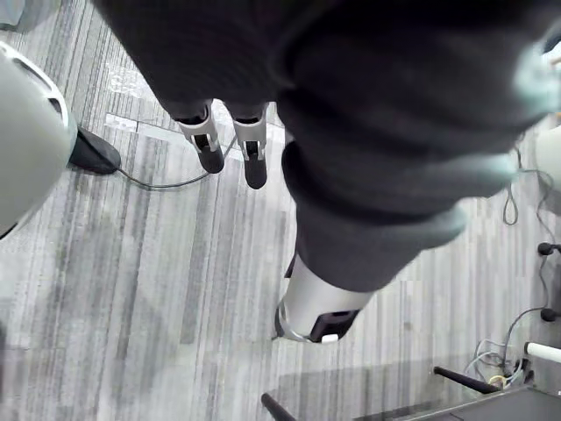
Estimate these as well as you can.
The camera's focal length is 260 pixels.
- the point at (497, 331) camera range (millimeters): 1210
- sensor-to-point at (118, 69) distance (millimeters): 590
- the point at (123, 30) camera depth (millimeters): 63
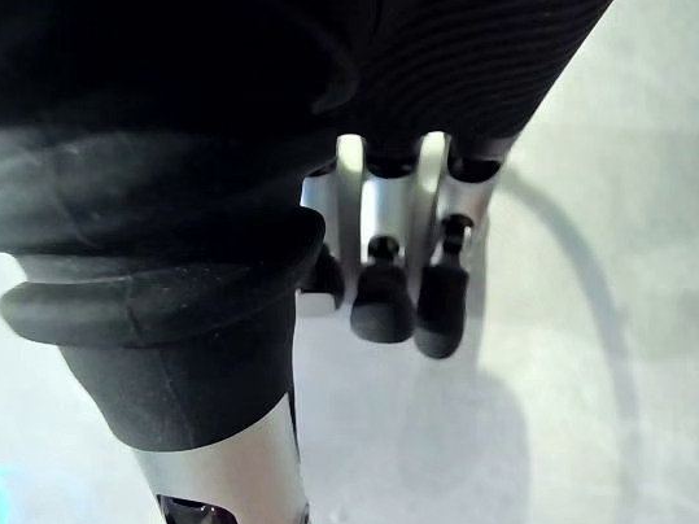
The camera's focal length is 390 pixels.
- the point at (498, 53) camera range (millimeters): 73
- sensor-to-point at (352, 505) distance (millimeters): 148
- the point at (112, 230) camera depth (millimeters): 49
